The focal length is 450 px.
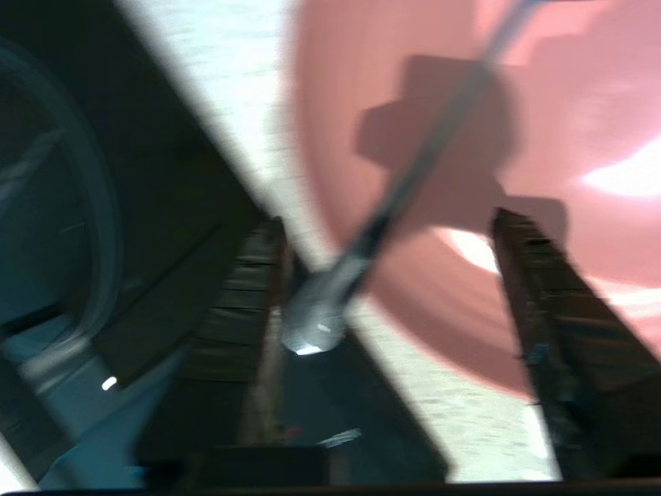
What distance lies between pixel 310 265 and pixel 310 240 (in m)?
0.011

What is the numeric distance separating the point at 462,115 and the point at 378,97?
0.029 metres

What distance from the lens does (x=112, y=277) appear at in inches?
9.38

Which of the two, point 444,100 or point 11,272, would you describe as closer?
point 444,100

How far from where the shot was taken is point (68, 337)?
0.871ft

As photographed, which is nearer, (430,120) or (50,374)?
(430,120)

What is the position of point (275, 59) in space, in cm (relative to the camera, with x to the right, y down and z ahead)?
(-2.1, -7.3, 17.4)

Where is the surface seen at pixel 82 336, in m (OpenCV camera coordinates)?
(-0.143, 0.051, 0.260)

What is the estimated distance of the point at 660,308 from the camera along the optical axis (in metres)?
0.143

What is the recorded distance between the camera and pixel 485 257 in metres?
0.160

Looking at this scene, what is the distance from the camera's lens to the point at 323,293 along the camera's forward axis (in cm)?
15.7

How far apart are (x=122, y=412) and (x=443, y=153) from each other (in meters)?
0.238

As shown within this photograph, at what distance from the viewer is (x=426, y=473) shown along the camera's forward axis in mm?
199

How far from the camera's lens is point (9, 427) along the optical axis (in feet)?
1.050

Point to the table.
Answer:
[241, 103]

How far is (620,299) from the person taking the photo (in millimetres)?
146

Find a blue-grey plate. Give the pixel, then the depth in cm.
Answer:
[13, 206], 25.0 cm

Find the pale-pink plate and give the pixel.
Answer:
(598,172)

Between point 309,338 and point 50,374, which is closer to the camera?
point 309,338

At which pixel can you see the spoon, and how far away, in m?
(392, 200), 0.159 m

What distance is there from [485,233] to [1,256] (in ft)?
0.887
